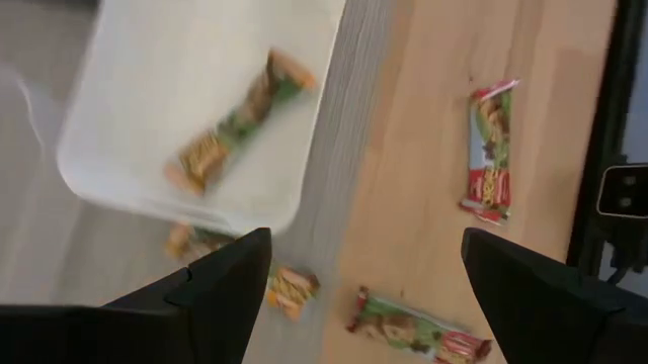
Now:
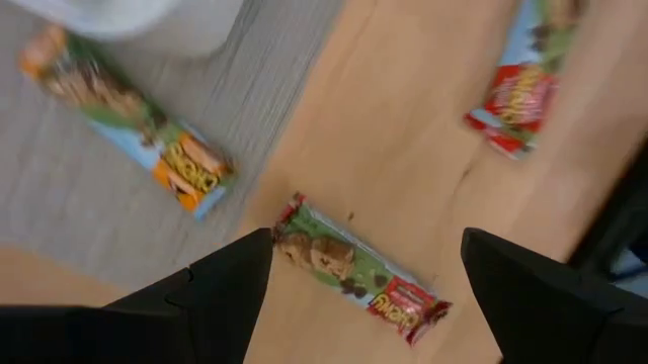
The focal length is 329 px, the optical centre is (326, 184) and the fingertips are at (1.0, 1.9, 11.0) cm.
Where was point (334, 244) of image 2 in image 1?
[398, 318]
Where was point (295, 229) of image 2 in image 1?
[368, 313]
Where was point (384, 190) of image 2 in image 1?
[420, 269]
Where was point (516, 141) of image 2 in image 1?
[497, 213]
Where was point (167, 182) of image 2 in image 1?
[276, 303]
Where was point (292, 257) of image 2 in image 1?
[371, 334]
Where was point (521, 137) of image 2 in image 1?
[500, 211]
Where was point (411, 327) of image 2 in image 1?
out of view
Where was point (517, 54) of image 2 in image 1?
[479, 161]
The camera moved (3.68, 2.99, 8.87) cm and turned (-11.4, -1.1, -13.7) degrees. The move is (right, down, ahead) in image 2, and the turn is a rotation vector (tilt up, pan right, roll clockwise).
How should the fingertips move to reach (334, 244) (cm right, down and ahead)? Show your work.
In image 1: (398, 318)
Lens distortion: small
With the camera's turn undone = (398, 318) rotated by (11.4, 1.1, 13.7) degrees = (376, 260)
Disparity in x = 376 − 334 = 42 px
Pixels from centre = 376 − 326 = 50 px
Depth = (focal length × move right − pixels from centre × move ahead) / disparity = (329 × 3.68 − 50 × 8.87) / 42 = (1210.72 − 443.5) / 42 = 767.22 / 42 = 18.3 cm
Right of the camera = (x − centre x) × depth / focal length = (334 − 326) × 18.3 / 329 = 0.4 cm
Down from the camera = (y − centre y) × depth / focal length = (244 − 184) × 18.3 / 329 = 3.3 cm
From the fingertips = (right, down, depth) − fingertips = (0.4, 3.3, 18.3) − (1.0, 1.9, 11.0) = (-0.6, 1.4, 7.3) cm
If I closed now, would that point be between the fingertips? no
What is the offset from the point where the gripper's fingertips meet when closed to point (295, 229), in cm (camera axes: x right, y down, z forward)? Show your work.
In image 1: (368, 313)
Lens distortion: small
With the camera's turn undone = (368, 313) rotated by (11.4, 1.1, 13.7) degrees = (349, 249)
Disparity in x = 349 − 295 = 54 px
Pixels from centre = 349 − 326 = 23 px
Depth = (focal length × move right − pixels from centre × move ahead) / disparity = (329 × 3.68 − 23 × 8.87) / 54 = (1210.72 − 204.01) / 54 = 1006.71 / 54 = 18.6 cm
Right of the camera = (x − centre x) × depth / focal length = (295 − 326) × 18.6 / 329 = -1.8 cm
Down from the camera = (y − centre y) × depth / focal length = (229 − 184) × 18.6 / 329 = 2.5 cm
From the fingertips = (right, down, depth) − fingertips = (-1.8, 2.5, 18.6) − (1.0, 1.9, 11.0) = (-2.8, 0.6, 7.6) cm
If I closed now, would that point be between the fingertips? no
